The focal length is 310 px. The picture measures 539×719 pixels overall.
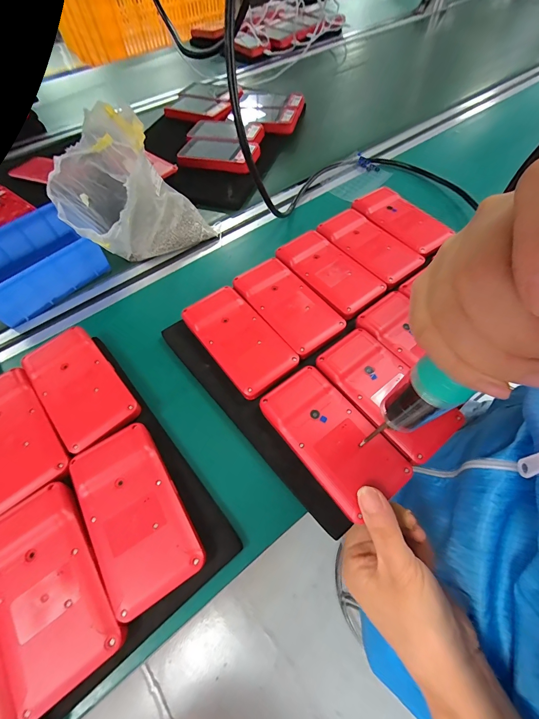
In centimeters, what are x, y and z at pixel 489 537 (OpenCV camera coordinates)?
(16.5, 13.3, 23.4)

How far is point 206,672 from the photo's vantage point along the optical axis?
731 millimetres

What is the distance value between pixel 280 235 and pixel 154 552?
0.37 meters

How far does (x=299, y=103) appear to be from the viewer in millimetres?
574

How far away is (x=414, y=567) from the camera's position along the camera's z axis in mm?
199

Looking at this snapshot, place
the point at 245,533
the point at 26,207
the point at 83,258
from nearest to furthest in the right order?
the point at 245,533, the point at 83,258, the point at 26,207

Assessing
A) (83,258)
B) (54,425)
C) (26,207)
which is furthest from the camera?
(26,207)

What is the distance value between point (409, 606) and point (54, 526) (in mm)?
243

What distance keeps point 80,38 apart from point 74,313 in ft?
6.94

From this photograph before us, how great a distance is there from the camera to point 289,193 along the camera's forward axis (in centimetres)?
47.0

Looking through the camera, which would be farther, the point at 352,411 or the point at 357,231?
the point at 357,231

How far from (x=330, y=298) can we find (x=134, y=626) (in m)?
0.30

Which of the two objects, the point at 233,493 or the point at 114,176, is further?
the point at 114,176

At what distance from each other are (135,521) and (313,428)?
146 mm

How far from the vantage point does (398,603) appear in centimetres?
19.5

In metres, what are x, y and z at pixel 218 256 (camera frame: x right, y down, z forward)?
(-0.064, -0.132, 0.398)

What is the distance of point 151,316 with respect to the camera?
1.149 ft

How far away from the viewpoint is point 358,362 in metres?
0.28

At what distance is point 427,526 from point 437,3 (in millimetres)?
1605

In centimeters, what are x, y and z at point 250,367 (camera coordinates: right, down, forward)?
(-1.7, 0.8, 28.3)

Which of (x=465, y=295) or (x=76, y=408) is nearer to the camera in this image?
(x=465, y=295)

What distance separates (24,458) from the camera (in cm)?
24.7

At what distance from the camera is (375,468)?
0.23 metres
